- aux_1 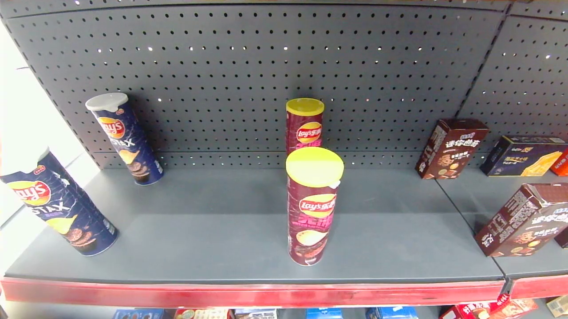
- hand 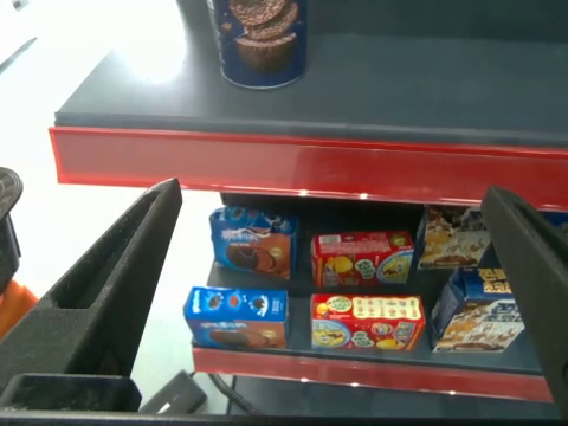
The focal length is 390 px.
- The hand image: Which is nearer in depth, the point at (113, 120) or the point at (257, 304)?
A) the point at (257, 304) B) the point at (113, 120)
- B
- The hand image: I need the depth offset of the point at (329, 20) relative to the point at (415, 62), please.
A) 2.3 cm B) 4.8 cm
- B
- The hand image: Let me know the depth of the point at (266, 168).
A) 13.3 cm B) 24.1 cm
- B
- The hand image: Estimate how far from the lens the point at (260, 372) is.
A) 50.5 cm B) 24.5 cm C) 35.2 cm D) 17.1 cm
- A
